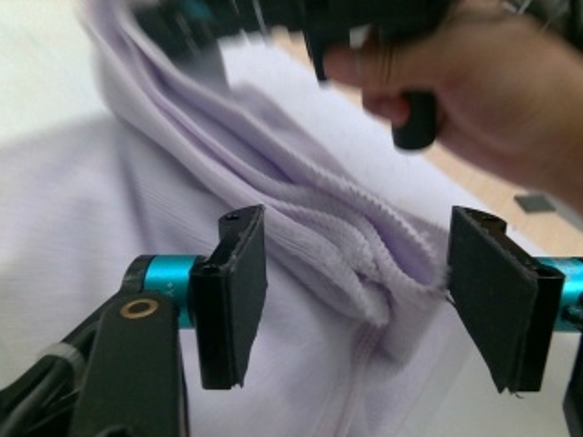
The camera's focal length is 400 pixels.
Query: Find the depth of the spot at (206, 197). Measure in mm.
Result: I'd say 218 mm.
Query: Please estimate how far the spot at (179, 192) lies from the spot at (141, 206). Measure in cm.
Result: It's about 2.1 cm.
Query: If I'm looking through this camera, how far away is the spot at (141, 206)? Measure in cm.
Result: It's about 20.9 cm away.
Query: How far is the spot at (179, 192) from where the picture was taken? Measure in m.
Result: Its depth is about 0.216 m.
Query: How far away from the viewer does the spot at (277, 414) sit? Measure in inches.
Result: I'd estimate 6.3 in.
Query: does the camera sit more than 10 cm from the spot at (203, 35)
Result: yep
